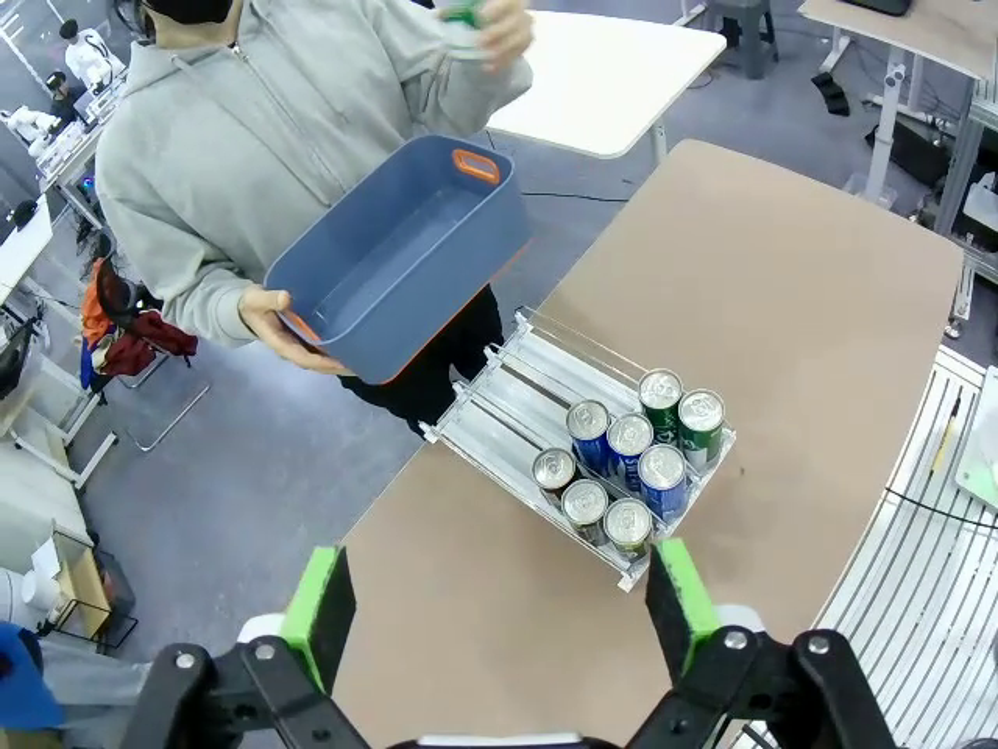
**Question:** If the camera pans right, does the green can @ [702, 406] leave the frame later or earlier than whatever is at the centre right now?
A. earlier
B. later
**Answer:** B. later

**Question:** Would turning the camera right swing it toward or away from the green can @ [702, 406]?
A. away from
B. toward
**Answer:** B. toward

